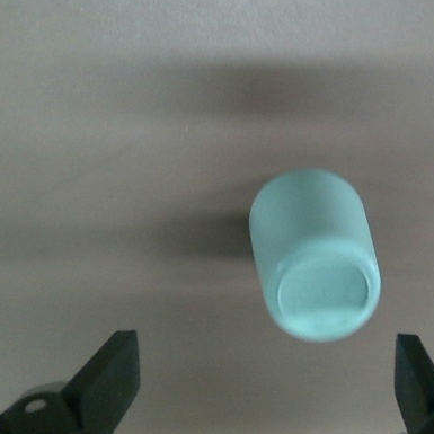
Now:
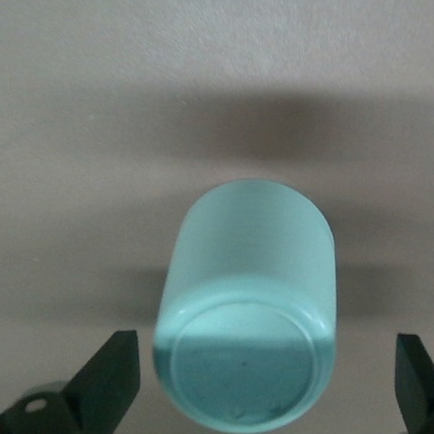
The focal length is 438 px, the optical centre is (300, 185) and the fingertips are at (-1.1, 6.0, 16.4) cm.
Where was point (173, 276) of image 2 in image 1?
[259, 243]
